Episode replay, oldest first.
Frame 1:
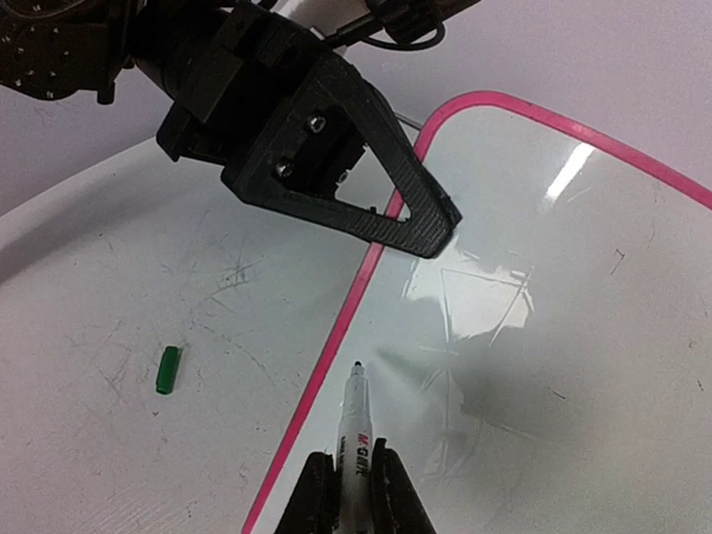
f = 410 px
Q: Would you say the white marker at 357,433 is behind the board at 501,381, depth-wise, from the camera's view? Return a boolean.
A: false
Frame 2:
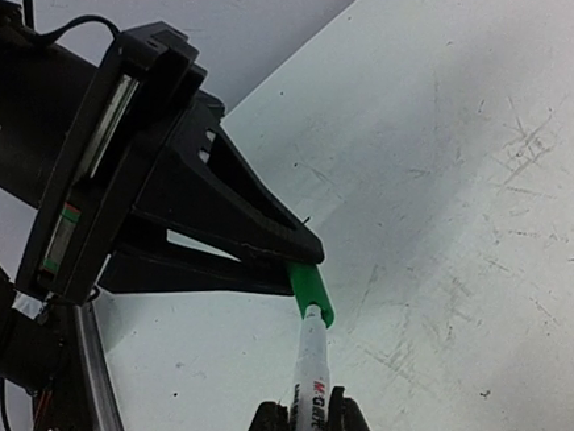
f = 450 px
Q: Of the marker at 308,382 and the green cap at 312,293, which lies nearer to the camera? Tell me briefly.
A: I'd say the marker.
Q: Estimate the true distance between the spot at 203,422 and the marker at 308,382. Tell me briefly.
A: My estimate is 20.3 centimetres.
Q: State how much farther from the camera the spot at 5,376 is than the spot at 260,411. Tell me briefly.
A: Roughly 24.4 centimetres farther from the camera.
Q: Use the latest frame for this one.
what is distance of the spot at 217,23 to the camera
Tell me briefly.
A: Looks like 49.6 centimetres.
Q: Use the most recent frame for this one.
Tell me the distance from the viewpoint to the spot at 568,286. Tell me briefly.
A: Maybe 19.4 centimetres.
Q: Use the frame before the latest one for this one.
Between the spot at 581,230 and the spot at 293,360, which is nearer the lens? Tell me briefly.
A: The spot at 581,230 is closest.
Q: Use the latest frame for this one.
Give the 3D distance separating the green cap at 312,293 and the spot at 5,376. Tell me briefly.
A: Close to 32.8 centimetres.
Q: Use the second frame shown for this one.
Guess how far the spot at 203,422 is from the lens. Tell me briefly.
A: The camera is 27.3 centimetres from the spot at 203,422.
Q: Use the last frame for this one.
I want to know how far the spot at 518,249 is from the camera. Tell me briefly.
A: Looks like 22.3 centimetres.
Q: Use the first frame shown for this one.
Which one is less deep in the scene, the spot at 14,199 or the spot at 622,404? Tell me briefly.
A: Closer: the spot at 622,404
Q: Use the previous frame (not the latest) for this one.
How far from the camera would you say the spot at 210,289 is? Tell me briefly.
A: It's roughly 37.7 centimetres from the lens.
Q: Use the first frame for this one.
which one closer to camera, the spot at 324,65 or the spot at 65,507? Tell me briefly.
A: The spot at 324,65 is closer.
